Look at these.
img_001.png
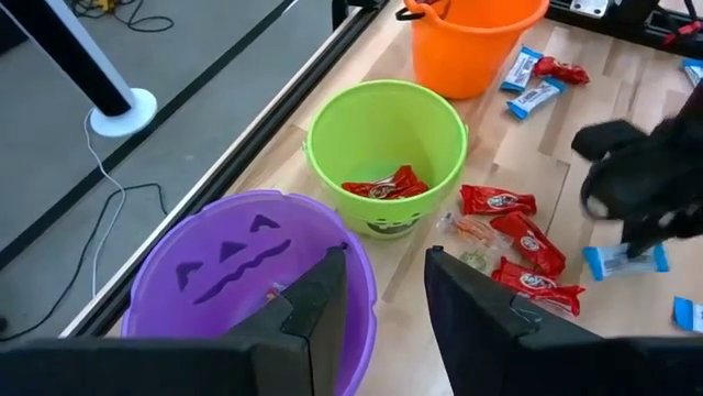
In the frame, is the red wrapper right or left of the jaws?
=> Right.
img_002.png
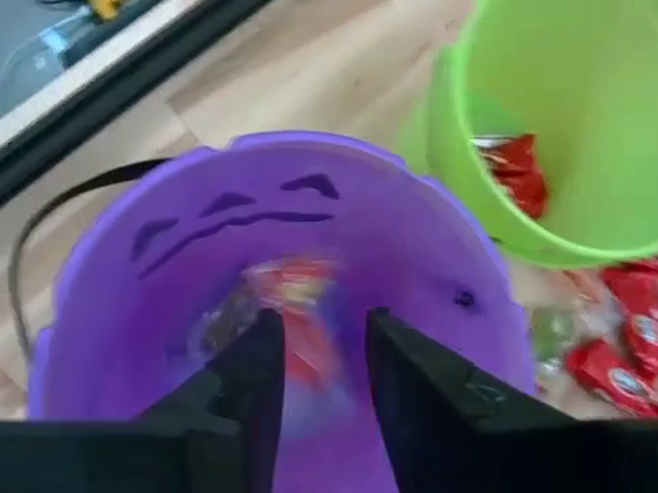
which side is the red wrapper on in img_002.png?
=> Right.
